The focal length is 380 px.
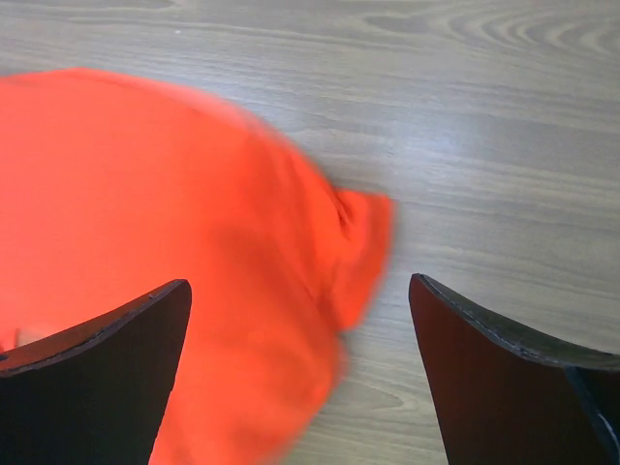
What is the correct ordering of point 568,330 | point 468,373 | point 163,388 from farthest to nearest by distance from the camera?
point 568,330 > point 163,388 > point 468,373

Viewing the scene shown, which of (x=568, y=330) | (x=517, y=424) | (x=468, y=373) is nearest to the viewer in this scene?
(x=517, y=424)

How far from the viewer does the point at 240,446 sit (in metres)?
0.330

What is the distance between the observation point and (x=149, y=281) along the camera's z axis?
0.320 metres

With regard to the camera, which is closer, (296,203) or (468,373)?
(468,373)

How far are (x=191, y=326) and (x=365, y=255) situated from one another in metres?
0.156

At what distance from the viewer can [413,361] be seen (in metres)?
0.304

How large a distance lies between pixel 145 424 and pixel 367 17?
0.903ft

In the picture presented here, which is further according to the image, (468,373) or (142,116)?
(142,116)

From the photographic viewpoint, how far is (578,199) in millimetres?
266

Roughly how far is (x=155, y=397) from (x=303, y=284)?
19.1 cm

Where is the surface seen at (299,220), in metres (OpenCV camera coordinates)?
(-0.009, -0.011, 0.291)

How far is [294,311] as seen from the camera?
30.5cm

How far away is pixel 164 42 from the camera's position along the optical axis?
291 mm

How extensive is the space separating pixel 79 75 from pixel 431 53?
0.894 feet

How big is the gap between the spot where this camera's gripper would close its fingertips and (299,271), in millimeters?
151

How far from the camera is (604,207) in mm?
265

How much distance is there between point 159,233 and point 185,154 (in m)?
0.069

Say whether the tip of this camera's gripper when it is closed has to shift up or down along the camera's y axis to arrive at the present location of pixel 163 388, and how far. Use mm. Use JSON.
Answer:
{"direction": "down", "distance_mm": 30}

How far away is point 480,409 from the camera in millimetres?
88

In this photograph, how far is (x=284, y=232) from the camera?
0.295 meters

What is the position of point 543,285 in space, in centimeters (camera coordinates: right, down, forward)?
(17.1, 3.7, 28.0)

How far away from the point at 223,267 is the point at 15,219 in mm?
195

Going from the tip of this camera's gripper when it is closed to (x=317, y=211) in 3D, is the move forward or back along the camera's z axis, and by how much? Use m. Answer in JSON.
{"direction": "forward", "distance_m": 0.136}

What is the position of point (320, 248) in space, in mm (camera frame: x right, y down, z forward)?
(6, 10, 292)

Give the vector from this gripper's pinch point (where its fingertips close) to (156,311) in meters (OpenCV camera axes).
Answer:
(-0.043, 0.004, -0.032)

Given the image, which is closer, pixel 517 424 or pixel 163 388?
pixel 517 424
